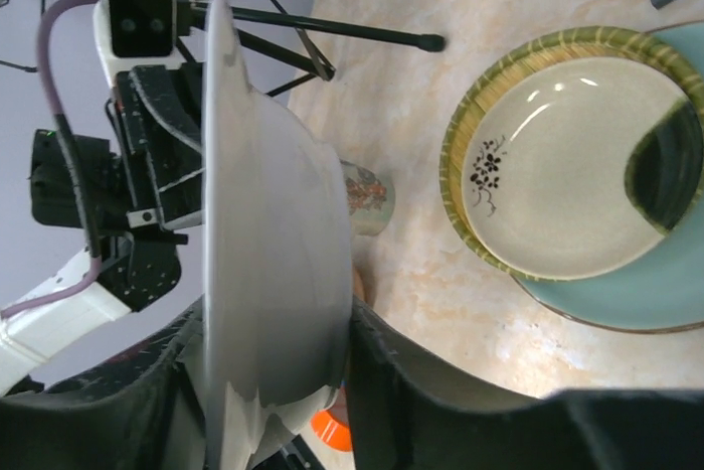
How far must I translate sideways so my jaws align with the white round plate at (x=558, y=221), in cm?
right by 19.7 cm
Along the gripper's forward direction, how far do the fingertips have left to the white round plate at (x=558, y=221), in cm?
about 12.9 cm
